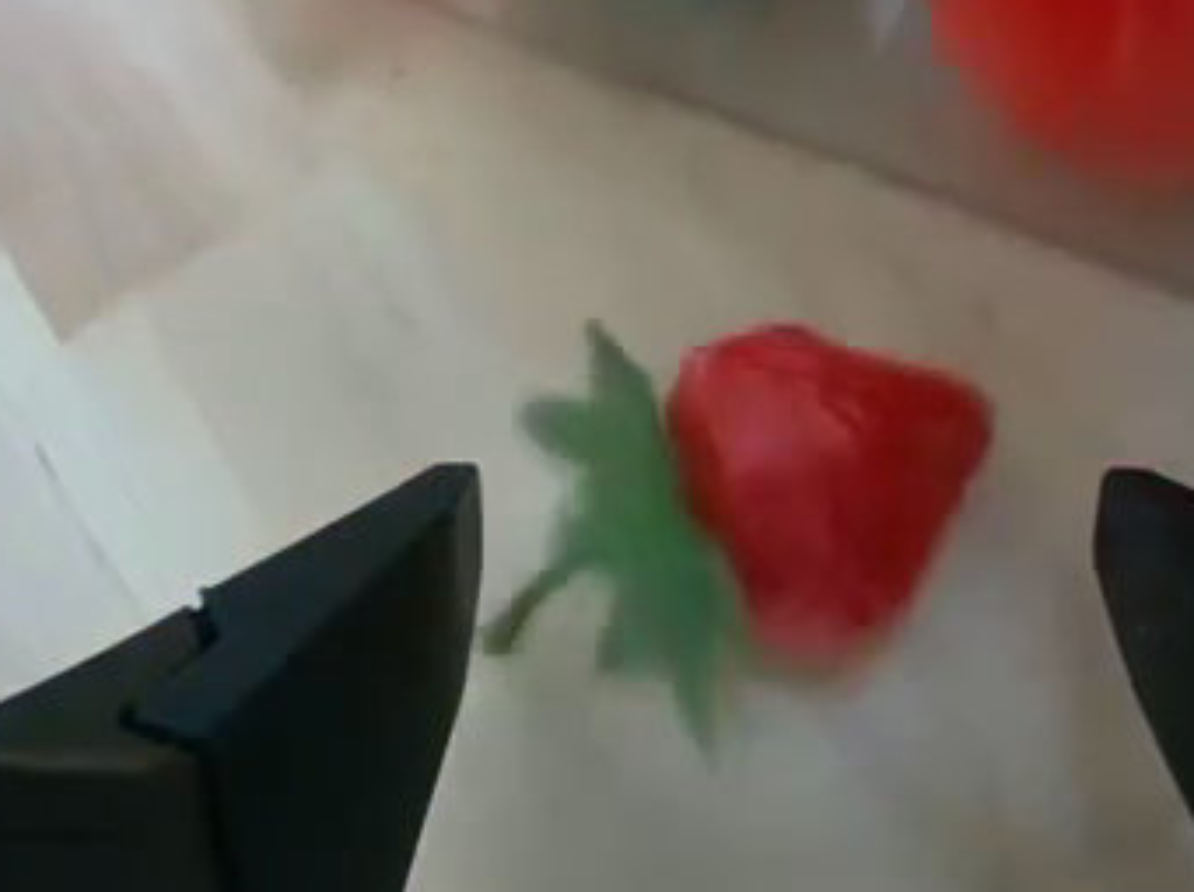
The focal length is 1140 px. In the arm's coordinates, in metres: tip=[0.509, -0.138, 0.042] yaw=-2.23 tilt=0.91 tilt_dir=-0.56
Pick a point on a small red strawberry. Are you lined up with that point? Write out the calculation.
Small red strawberry: pixel (768, 494)
Where the gripper would land if it went straight down: (795, 521)
Error right in the picture ≈ -0.003 m
Error up in the picture ≈ 0.003 m
Picture right, in the arm's axes = (cos(yaw), sin(yaw)) = (cos(-2.23), sin(-2.23)) = (-0.612, -0.790)
Picture up, in the arm's axes = (-sin(yaw), cos(yaw)) = (0.790, -0.612)
Move = error right × picture right + error up × picture up = -0.003 × (-0.612, -0.790) + 0.003 × (0.790, -0.612) = (0.004, 0.001) m
Target = tip + move = (0.509, -0.138) + (0.004, 0.001) = (0.513, -0.137) m
Distance to move = √(0.004² + 0.001²) = 0.004 m
Lined up (within 0.02 m)? 0.004 < 0.02, so yes
